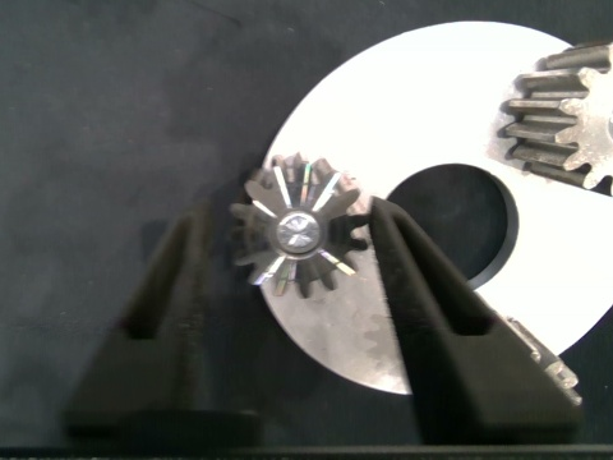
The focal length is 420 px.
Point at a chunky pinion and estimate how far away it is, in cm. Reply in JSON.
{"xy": [589, 115], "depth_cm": 10.7}
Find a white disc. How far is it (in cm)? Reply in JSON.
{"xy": [436, 115], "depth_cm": 13.6}
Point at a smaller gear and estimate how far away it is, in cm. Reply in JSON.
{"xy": [296, 230], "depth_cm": 12.8}
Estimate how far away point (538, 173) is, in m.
0.13
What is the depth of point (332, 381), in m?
0.18
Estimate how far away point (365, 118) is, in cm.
13.8
